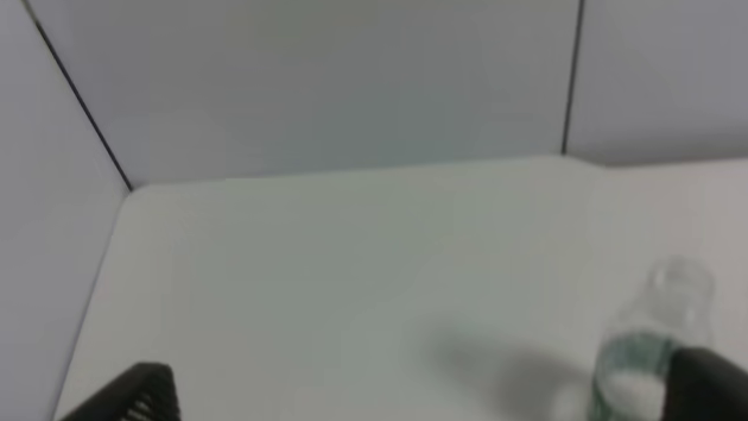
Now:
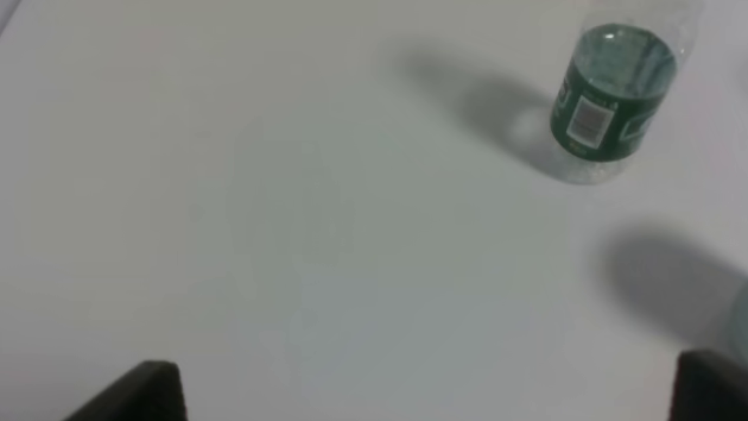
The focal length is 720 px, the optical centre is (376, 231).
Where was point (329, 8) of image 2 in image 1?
[346, 294]
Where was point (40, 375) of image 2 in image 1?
out of view
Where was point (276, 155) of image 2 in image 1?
out of view
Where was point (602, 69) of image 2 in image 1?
[630, 396]
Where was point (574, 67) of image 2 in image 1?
[600, 385]
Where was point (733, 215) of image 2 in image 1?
out of view
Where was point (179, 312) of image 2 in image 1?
out of view
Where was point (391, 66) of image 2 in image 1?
[416, 353]
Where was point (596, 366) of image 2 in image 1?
out of view
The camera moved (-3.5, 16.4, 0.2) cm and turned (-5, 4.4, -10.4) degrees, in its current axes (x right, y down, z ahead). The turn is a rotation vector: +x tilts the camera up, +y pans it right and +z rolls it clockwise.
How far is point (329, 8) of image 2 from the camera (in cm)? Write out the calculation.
In image 1: (346, 294)
Lens distortion: small
With the camera's turn undone = (346, 294) rotated by (5, -4.4, 10.4) degrees = (286, 220)
Disparity in y = 220 - 8 = 212 px
Pixels from centre = 220 - 231 = -11 px
Depth = (focal length · move down - pixels from centre · move ahead) / disparity = (720 · 16.4 - (-11) · 0.2) / 212 = (11808 - (-2.2)) / 212 = 11810.2 / 212 = 55.7 cm
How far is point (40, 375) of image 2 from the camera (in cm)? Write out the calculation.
In image 1: out of view, so can't triangulate
Depth by eye ≈ 39.0 cm
